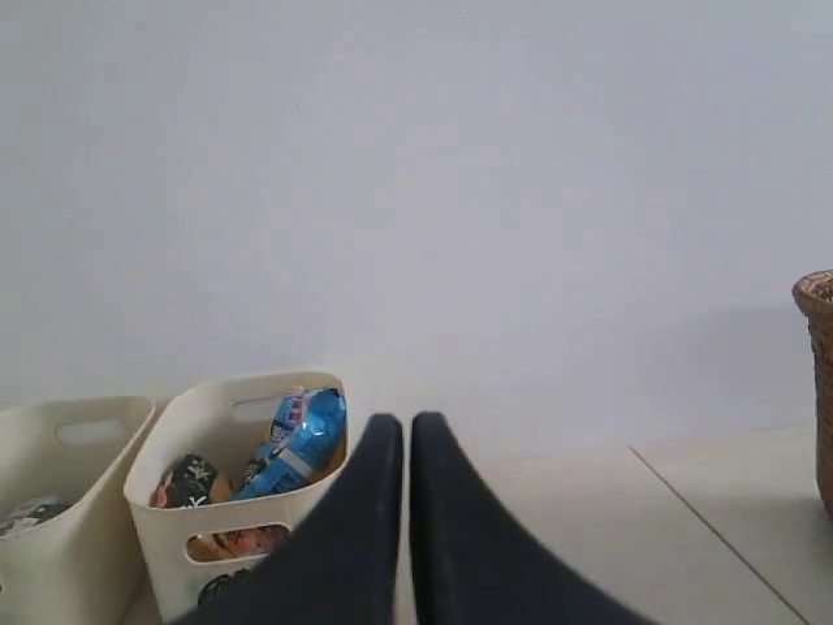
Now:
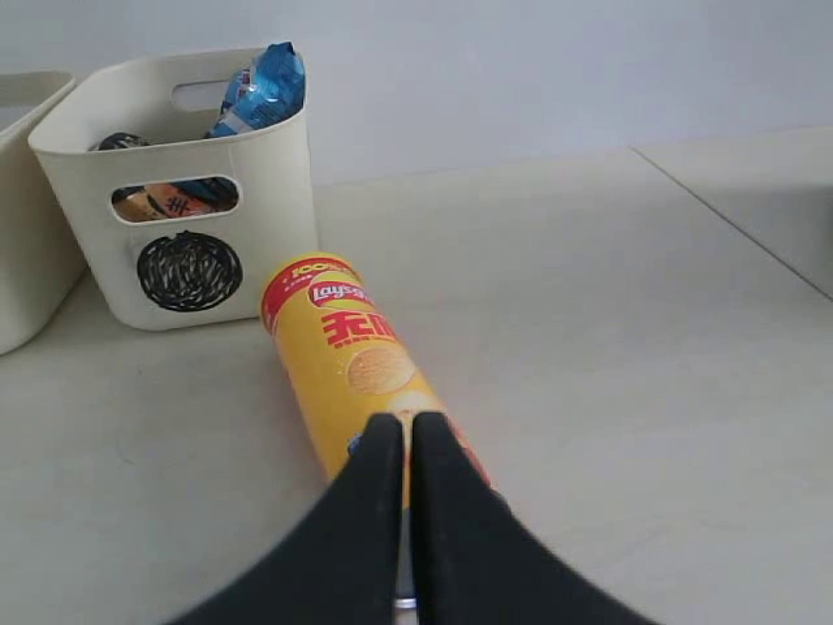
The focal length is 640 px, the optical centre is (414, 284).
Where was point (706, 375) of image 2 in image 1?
out of view
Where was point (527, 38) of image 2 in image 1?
[530, 360]
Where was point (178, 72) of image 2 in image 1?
[239, 393]
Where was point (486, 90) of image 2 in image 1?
[497, 401]
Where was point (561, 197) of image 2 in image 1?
[569, 503]
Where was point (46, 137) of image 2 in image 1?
[136, 488]
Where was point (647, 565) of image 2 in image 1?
out of view
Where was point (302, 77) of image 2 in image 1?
[344, 412]
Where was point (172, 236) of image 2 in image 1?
[231, 573]
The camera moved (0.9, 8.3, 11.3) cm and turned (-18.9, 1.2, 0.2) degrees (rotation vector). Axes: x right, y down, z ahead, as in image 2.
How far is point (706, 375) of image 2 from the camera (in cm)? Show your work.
In image 1: out of view, so can't triangulate
Estimated depth ~ 40.1 cm
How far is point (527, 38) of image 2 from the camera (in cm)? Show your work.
In image 1: (530, 360)
Lens distortion: small
With the camera's turn undone = (530, 360) rotated by (18.9, -1.2, -0.2) degrees = (518, 146)
Parallax in y = 146 - 38 = 108 px
Pixels from centre = 146 - 284 = -138 px
Depth = (focal length * move down - pixels from centre * move ahead) / parallax = (640 * 8.3 - (-138) * 11.3) / 108 = (5312 - (-1559.4)) / 108 = 6871.4 / 108 = 63.6 cm
